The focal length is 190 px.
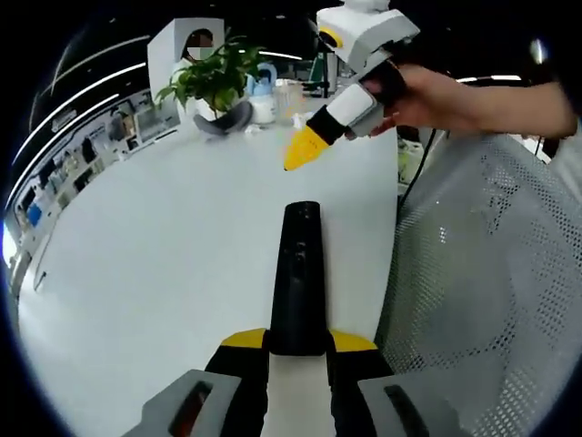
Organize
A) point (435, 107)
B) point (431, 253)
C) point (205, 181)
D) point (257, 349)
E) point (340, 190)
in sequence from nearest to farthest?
point (257, 349), point (435, 107), point (431, 253), point (340, 190), point (205, 181)

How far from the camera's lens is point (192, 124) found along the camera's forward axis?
70.8cm

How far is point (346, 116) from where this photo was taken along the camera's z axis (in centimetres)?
11.3

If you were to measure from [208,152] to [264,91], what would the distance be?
261mm

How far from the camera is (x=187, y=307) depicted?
135 mm

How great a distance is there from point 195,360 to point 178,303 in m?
0.055

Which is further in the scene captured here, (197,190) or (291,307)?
(197,190)

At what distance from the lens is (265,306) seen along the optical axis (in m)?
0.139

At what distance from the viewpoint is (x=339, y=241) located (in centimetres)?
18.4

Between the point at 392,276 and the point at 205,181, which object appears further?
the point at 205,181

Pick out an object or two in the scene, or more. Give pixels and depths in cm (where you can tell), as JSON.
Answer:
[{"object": "clear cup", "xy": [288, 96]}, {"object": "long black remote control", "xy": [296, 273], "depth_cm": 13.6}, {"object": "blue-and-white jug", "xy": [263, 96], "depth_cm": 44.8}, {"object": "white mesh chair", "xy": [491, 273]}, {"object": "potted plant", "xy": [214, 77]}, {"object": "white table", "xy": [164, 264], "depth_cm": 16.4}]

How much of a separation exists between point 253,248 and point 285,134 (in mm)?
358

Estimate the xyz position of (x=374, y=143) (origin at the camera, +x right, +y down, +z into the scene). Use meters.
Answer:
(0.171, -0.214, 0.392)

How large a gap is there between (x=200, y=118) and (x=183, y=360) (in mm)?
504

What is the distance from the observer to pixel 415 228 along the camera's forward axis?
186mm

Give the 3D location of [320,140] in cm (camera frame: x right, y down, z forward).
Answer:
(1.5, -7.3, 13.5)

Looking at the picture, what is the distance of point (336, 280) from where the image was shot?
0.155 metres

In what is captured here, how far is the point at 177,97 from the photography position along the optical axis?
0.378 m
